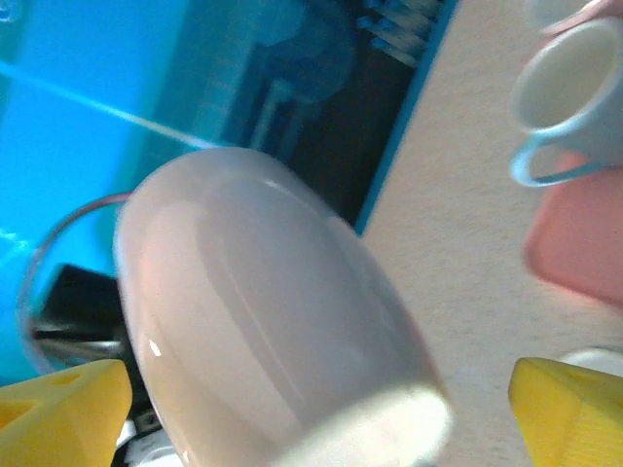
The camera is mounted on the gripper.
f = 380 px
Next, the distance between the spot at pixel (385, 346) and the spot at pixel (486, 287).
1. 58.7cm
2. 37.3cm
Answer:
2
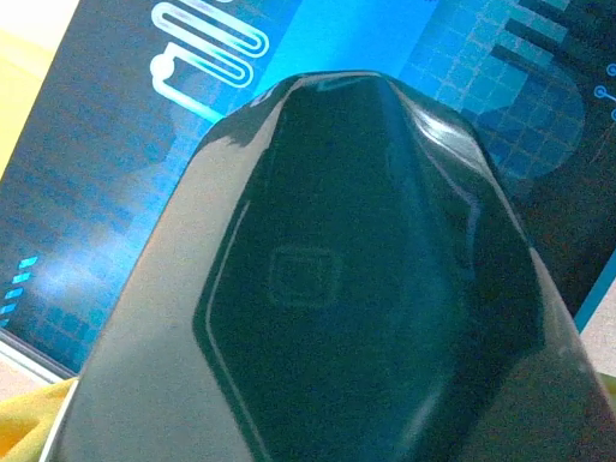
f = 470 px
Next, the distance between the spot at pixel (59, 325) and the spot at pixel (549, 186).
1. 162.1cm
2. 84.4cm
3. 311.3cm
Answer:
2
